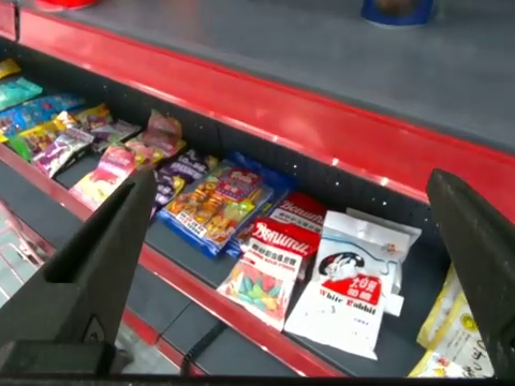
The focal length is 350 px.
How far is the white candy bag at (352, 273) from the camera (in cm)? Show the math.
True size ≈ 21.2 cm
Edge pixels: (329, 345), (369, 222)
Size in the image = √((369 − 329)² + (345 − 222)²) = 129 px
Distance from the camera = focal length × true size / size in the image = 350 × 21.2 / 129 = 57.5 cm
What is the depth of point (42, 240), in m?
1.191
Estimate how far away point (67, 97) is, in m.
1.074
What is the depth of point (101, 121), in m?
0.991
